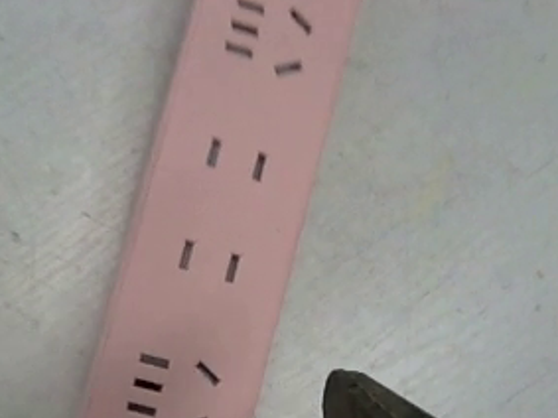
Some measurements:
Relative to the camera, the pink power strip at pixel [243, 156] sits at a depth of 211 mm.
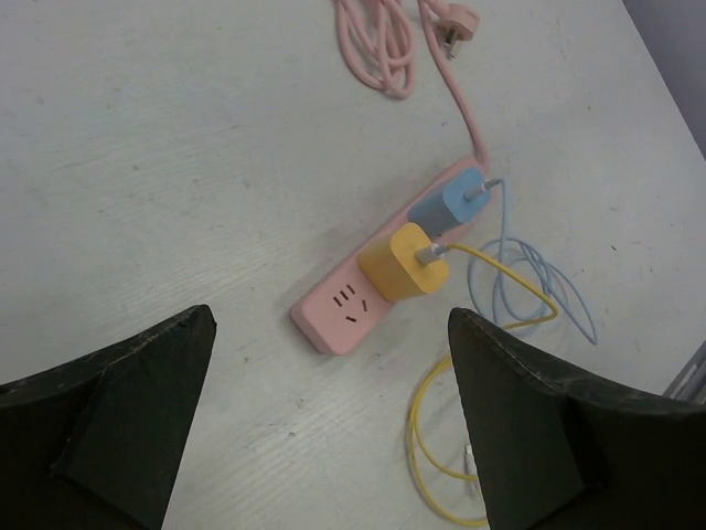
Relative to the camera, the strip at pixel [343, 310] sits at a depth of 280 mm.
